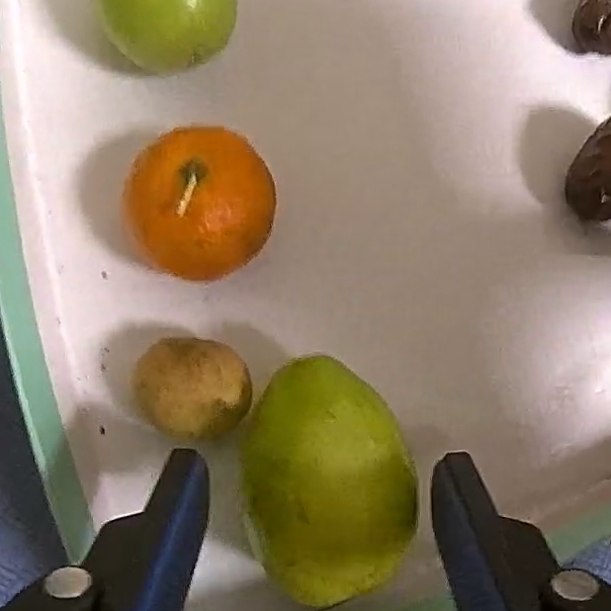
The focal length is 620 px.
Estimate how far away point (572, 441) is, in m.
0.17
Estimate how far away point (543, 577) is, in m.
0.08
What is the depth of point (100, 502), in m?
0.14
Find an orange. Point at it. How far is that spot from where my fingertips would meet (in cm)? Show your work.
Where the fingertips would meet: at (311, 462), depth ≈ 13.1 cm
Orange: at (199, 194), depth ≈ 12.8 cm
Ahead = object depth - fingertip depth = 12.8 - 13.1 = -0.3 cm
Right of the fingertips ≈ -2.4 cm
Down from the fingertips ≈ -5.7 cm
Distance = √(ahead² + right² + down²) = √((-0.3)² + (-2.4)² + (-5.7)²) = 6.2 cm
